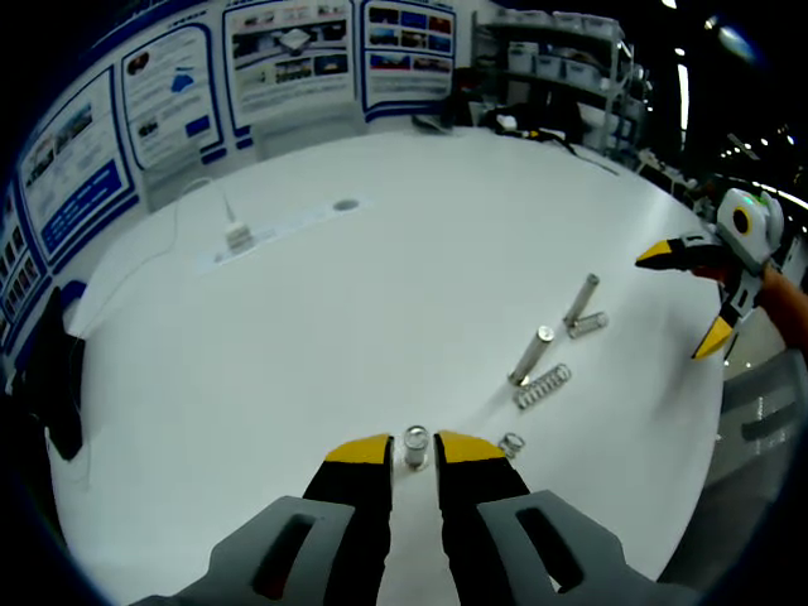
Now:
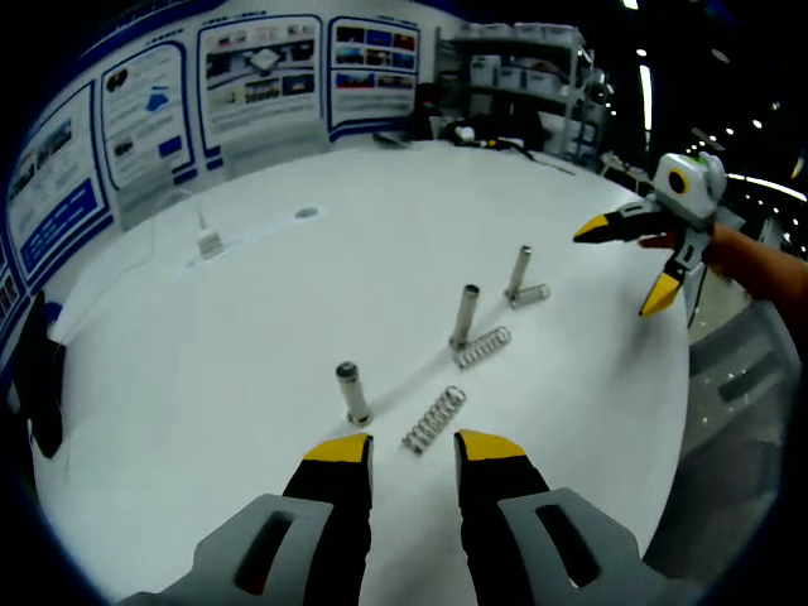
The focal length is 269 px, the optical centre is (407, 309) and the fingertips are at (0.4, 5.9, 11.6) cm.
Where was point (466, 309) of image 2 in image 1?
[534, 352]
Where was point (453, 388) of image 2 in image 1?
[512, 435]
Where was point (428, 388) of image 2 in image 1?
[486, 431]
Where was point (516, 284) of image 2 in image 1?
[577, 311]
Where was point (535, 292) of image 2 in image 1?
[594, 320]
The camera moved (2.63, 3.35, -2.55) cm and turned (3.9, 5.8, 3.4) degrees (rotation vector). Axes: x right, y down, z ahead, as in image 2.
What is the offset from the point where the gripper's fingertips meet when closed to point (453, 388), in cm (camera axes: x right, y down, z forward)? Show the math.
Match in image 1: (512, 435)
Lens distortion: too large to triangulate
Depth by eye ≈ 17.6 cm
Right of the camera ≈ 3.1 cm
Down from the camera ≈ 5.4 cm
Offset = (right, down, depth) - fingertips = (3.1, 5.4, 17.6) - (0.4, 5.9, 11.6) = (2.7, -0.5, 6.0) cm
Between the fingers? no
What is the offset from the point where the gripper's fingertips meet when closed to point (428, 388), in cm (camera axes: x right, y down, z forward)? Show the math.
Match in image 1: (486, 431)
Lens distortion: too large to triangulate
Depth by eye ≈ 18.6 cm
Right of the camera = (x - centre x) × depth / focal length = (428 - 407) × 18.6 / 269 = 1.5 cm
Down from the camera = (y - centre y) × depth / focal length = (388 - 309) × 18.6 / 269 = 5.5 cm
Offset = (right, down, depth) - fingertips = (1.5, 5.5, 18.6) - (0.4, 5.9, 11.6) = (1.1, -0.4, 7.0) cm
Between the fingers? no
